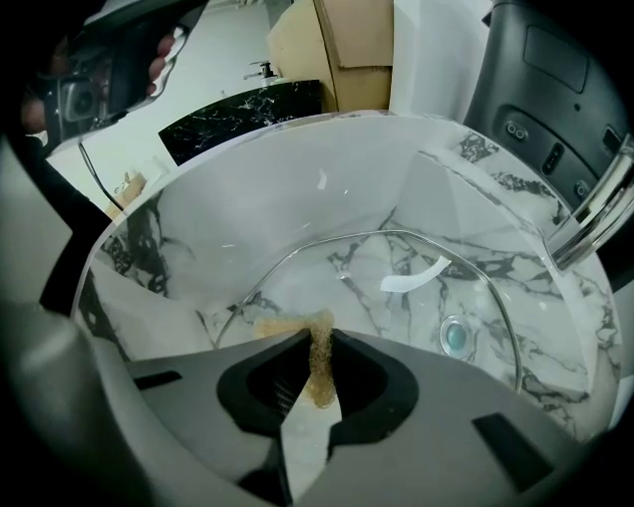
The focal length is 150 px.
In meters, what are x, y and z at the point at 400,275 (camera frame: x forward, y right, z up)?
(0.192, 0.116, -0.030)

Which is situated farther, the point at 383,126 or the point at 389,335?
the point at 389,335

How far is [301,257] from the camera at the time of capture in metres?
0.20

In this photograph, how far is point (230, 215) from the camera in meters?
0.10

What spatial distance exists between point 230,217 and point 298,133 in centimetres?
7.3

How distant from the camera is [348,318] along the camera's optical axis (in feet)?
0.55

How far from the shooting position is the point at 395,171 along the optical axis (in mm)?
148

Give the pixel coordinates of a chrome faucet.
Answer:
(598, 203)

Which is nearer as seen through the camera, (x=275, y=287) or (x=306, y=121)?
(x=306, y=121)

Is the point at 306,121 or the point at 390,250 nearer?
the point at 306,121

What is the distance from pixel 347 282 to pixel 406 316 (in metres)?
0.09

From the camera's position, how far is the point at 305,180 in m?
0.11

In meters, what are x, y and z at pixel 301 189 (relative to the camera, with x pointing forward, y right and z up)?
(0.114, -0.012, 0.050)

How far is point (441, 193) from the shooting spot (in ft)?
0.44

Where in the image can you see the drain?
(455,336)

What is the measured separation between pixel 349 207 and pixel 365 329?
0.14m

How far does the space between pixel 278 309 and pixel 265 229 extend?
105 millimetres

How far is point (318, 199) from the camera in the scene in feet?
0.43

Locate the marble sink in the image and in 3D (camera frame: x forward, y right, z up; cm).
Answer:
[199, 228], at (9.1, -8.3, 1.8)

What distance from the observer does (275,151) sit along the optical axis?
8.2 cm
